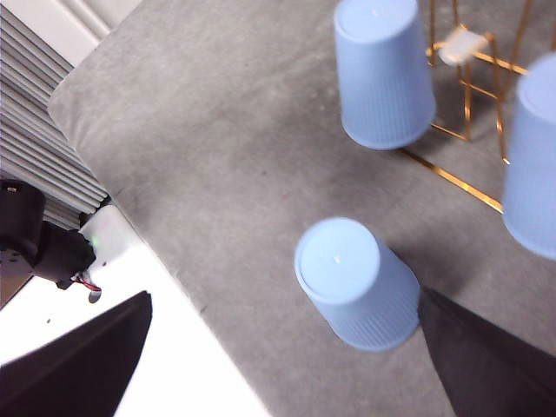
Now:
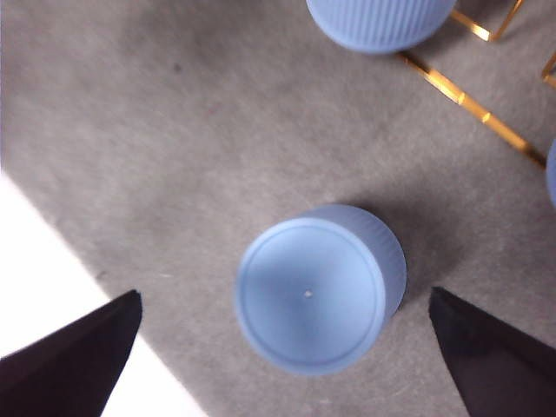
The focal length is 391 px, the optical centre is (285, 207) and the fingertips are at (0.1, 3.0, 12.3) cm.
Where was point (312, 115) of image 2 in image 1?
[350, 195]
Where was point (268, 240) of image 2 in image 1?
[313, 234]
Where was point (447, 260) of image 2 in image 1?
[451, 287]
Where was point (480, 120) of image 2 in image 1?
[465, 191]
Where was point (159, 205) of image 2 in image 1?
[247, 259]
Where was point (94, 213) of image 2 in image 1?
[203, 266]
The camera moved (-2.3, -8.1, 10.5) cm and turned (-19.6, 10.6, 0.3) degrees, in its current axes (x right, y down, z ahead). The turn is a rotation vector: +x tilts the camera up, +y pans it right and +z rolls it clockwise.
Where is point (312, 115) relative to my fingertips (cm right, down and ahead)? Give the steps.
In image 1: (350, 195)
Lens distortion: small
With the camera's turn undone = (350, 195) rotated by (19.6, -10.6, -0.3) degrees = (278, 55)
Shift in y = 55 − 115 = -60 px
Pixels from centre = 55 − 207 = -152 px
Depth = (focal length × move down − pixels from centre × move ahead) ÷ shift = (391 × (-8.1) − (-152) × 10.5) ÷ (-60) = (-3167.1 − (-1596)) ÷ (-60) = -1571.1 ÷ (-60) = 26.2 cm
Right of the camera = (x − centre x) × depth ÷ focal length = (312 − 285) × 26.2 ÷ 391 = 1.8 cm
Down from the camera = (y − centre y) × depth ÷ focal length = (115 − 207) × 26.2 ÷ 391 = -6.2 cm
Offset = (right, down, depth) − fingertips = (1.8, -6.2, 26.2) − (0.1, 3.0, 12.3) = (1.7, -9.2, 13.9) cm
Between the fingers? no
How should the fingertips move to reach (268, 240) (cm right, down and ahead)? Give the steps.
In image 1: (313, 234)
Lens distortion: small
With the camera's turn undone = (313, 234) rotated by (19.6, -10.6, -0.3) degrees = (239, 97)
Shift in y = 97 − 240 = -143 px
Pixels from centre = 97 − 207 = -110 px
Depth = (focal length × move down − pixels from centre × move ahead) ÷ shift = (391 × (-8.1) − (-110) × 10.5) ÷ (-143) = (-3167.1 − (-1155)) ÷ (-143) = -2012.1 ÷ (-143) = 14.1 cm
Right of the camera = (x − centre x) × depth ÷ focal length = (268 − 285) × 14.1 ÷ 391 = -0.6 cm
Down from the camera = (y − centre y) × depth ÷ focal length = (240 − 207) × 14.1 ÷ 391 = 1.2 cm
Offset = (right, down, depth) − fingertips = (-0.6, 1.2, 14.1) − (0.1, 3.0, 12.3) = (-0.7, -1.8, 1.8) cm
Between the fingers? no
